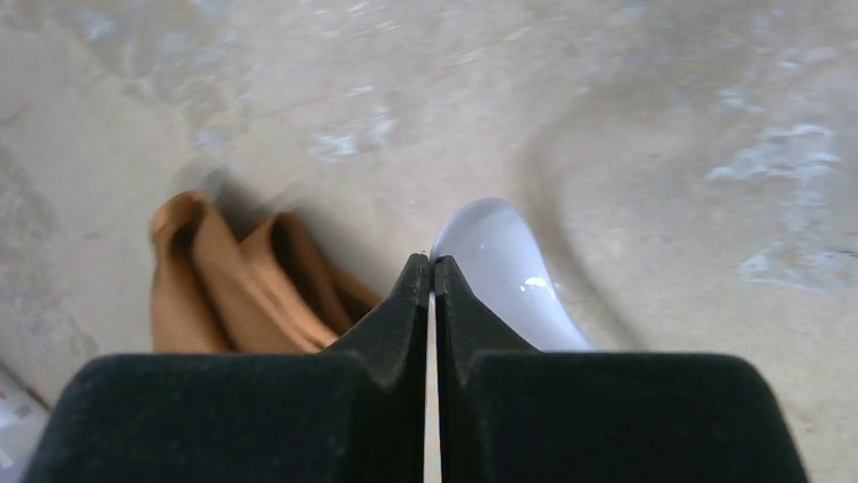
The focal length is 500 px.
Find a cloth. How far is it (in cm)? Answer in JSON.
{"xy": [250, 296], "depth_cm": 22.9}
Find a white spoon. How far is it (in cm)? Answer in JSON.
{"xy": [484, 236], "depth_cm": 18.1}
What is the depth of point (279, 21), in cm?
19.2
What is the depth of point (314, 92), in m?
0.201
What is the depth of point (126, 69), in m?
0.235
